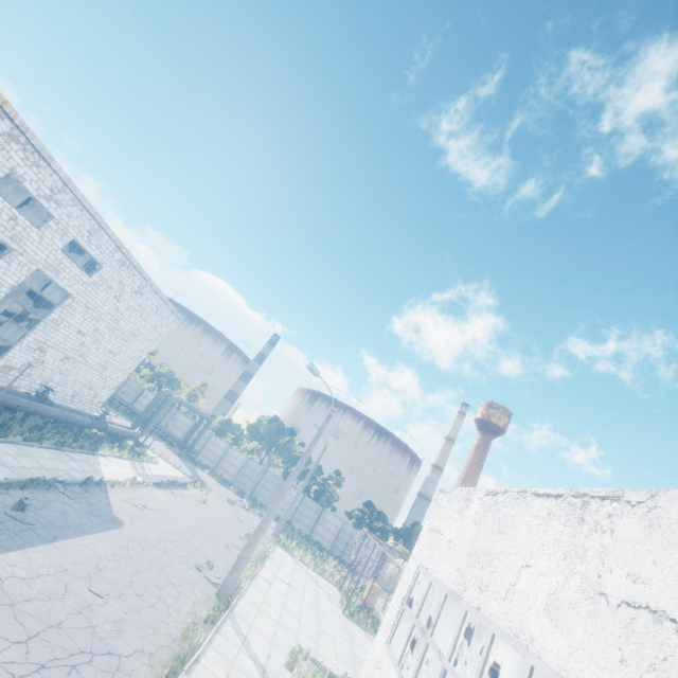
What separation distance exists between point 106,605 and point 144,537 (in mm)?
5677

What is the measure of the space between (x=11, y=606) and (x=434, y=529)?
37.7 feet

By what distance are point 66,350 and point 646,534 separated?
29.3 meters

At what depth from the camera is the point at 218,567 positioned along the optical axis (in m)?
16.4

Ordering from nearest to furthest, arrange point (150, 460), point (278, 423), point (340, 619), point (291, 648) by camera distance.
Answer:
point (291, 648) → point (340, 619) → point (150, 460) → point (278, 423)

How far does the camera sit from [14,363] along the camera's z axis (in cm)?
2031

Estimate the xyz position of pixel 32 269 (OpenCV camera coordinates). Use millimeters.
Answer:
(-16765, -3793, 18531)

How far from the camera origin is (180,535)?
17188 millimetres

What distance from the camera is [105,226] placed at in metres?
20.7

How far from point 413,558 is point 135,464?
21.1 m

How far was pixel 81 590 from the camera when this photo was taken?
30.3 feet

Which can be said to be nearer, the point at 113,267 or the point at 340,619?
the point at 340,619

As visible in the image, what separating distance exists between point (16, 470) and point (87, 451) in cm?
733

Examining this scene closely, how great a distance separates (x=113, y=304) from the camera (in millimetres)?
24656

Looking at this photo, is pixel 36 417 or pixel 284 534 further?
pixel 284 534

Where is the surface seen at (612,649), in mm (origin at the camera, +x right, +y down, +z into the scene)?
(3493, 3966, 4324)

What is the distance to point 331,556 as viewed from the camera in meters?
36.6

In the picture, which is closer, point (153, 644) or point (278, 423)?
point (153, 644)

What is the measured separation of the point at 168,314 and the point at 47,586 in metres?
25.0

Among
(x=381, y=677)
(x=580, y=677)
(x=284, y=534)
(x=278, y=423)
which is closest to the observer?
(x=580, y=677)

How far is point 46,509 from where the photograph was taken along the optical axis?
1191 centimetres

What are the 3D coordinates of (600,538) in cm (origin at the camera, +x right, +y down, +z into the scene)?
(414, 317, 538)

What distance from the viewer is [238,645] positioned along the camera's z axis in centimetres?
1138
